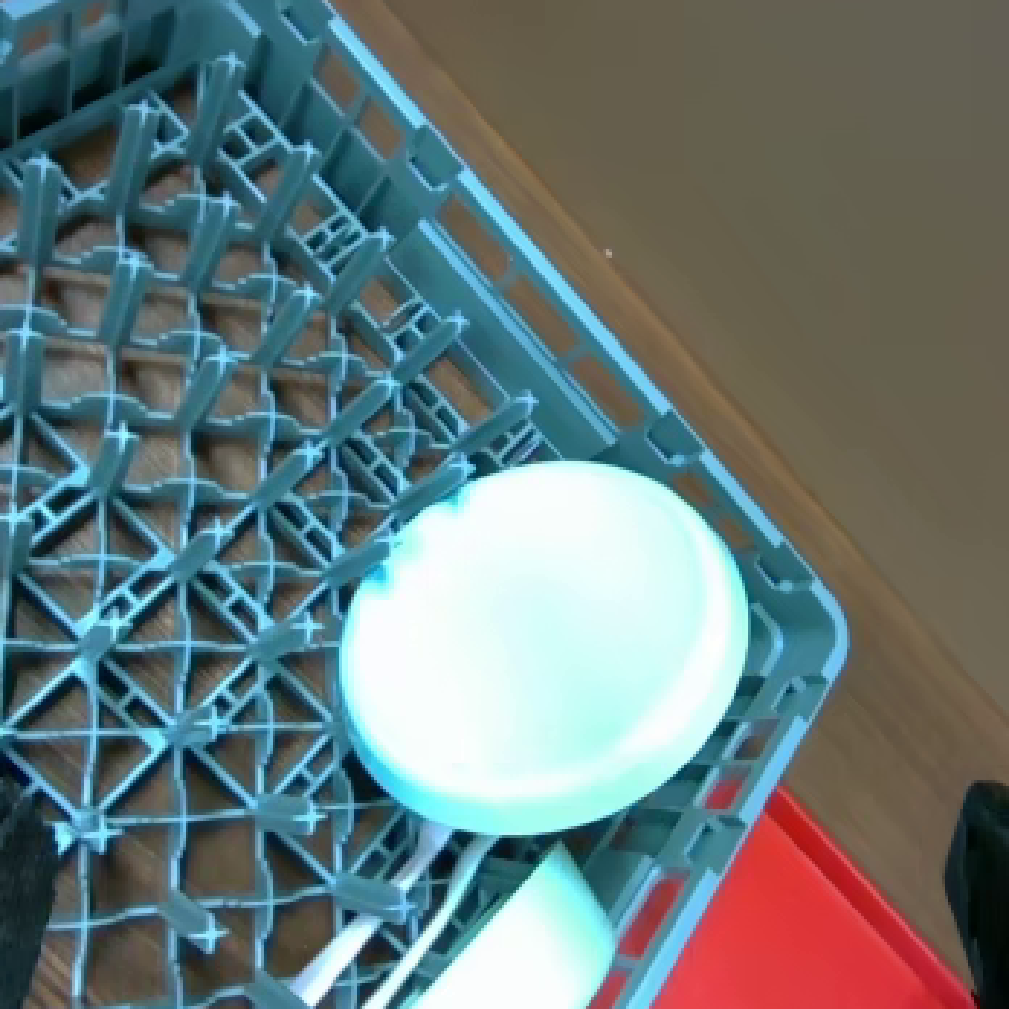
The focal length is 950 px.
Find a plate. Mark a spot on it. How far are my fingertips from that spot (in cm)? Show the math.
Where the fingertips would meet: pixel (488, 831), depth ≈ 9.5 cm
Plate: pixel (543, 648), depth ≈ 38.2 cm
Forward = object depth - fingertip depth = 38.2 - 9.5 = 28.7 cm
Right of the fingertips ≈ 1.9 cm
Down from the fingertips ≈ 2.7 cm
Straight-line distance = sqrt(forward^2 + right^2 + down^2) = sqrt(28.7^2 + 1.9^2 + 2.7^2) = 28.9 cm
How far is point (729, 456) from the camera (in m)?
0.64
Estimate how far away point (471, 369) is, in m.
0.55
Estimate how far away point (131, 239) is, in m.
0.48
